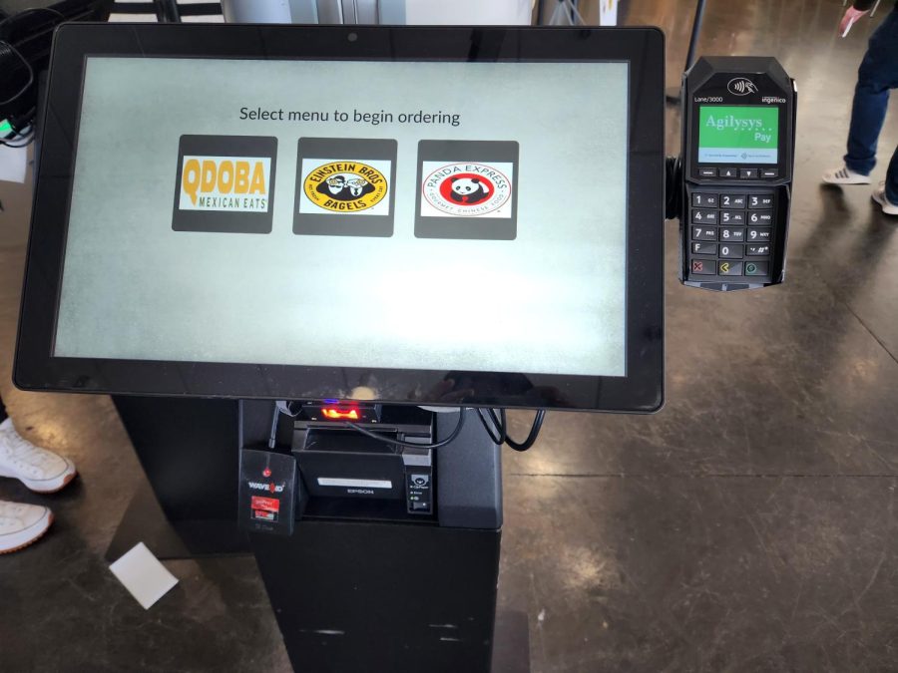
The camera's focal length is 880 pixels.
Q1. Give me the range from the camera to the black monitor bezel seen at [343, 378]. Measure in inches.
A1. 28.3 inches

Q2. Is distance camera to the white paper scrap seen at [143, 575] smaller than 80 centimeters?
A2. nope

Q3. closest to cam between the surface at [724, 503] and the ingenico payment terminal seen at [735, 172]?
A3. the ingenico payment terminal seen at [735, 172]

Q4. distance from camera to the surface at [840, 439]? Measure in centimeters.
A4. 178.9 centimeters

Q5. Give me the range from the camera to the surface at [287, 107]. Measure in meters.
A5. 0.737 meters

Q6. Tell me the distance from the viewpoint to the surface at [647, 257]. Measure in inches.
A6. 27.7 inches

